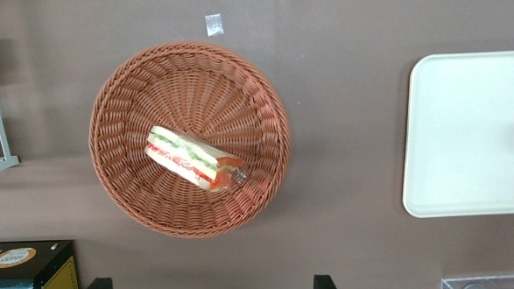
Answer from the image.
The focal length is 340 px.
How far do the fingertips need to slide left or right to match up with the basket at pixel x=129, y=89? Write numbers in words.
Fifteen centimetres to the left.
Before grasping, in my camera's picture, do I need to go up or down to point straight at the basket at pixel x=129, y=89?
Up.
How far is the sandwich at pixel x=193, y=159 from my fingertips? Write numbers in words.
Thirty centimetres.
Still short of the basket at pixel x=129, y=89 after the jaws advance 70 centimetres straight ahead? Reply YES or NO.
NO.
